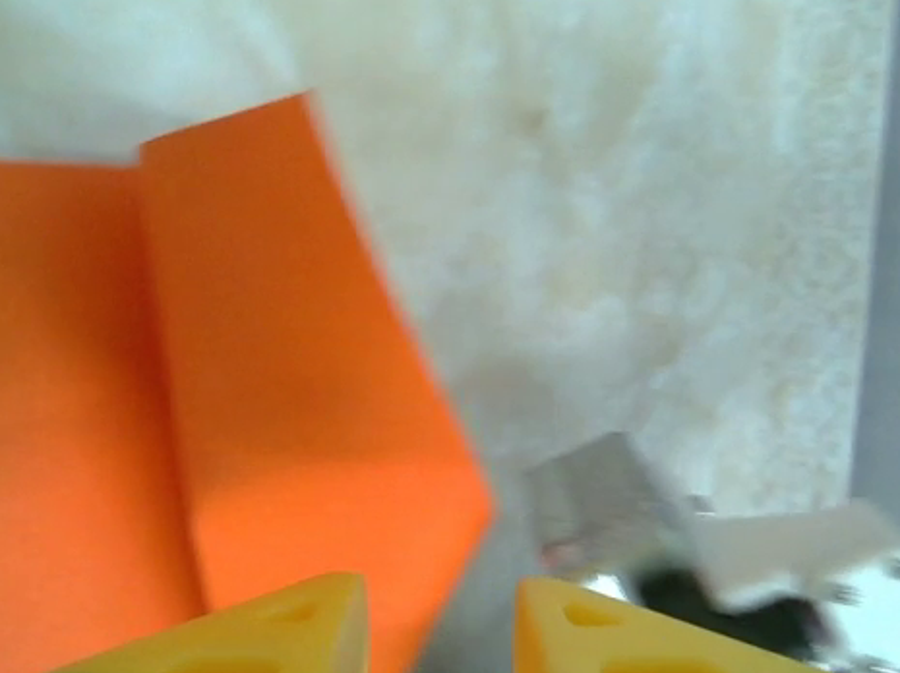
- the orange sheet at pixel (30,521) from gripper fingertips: 6.8 cm
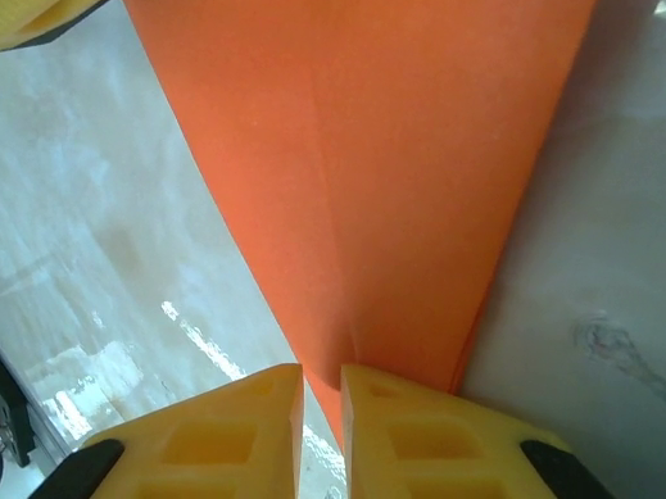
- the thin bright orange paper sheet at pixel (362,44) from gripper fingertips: 6.1 cm
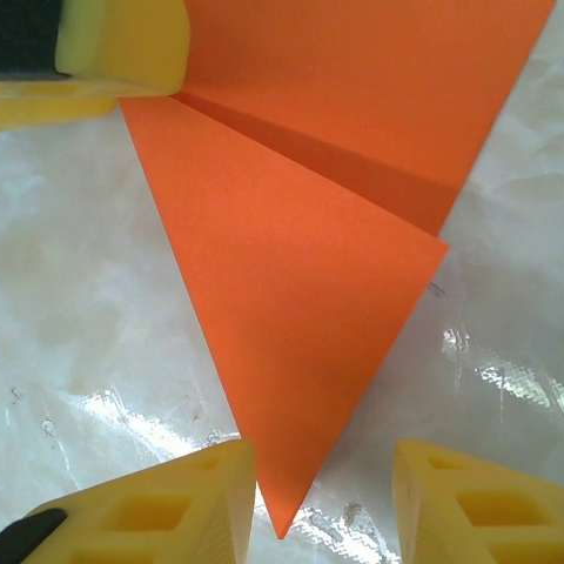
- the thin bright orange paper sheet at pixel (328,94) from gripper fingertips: 10.3 cm
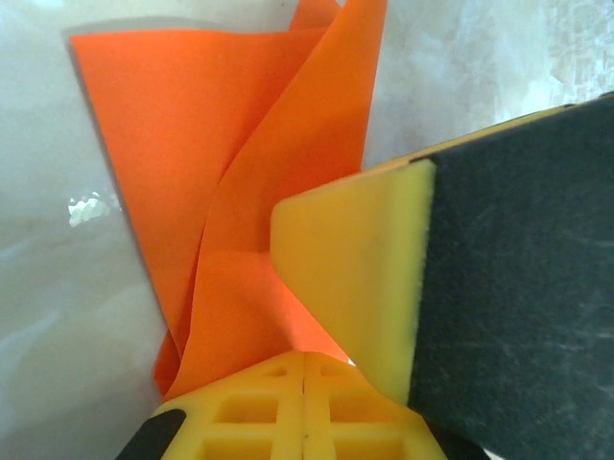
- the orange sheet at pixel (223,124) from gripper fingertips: 6.1 cm
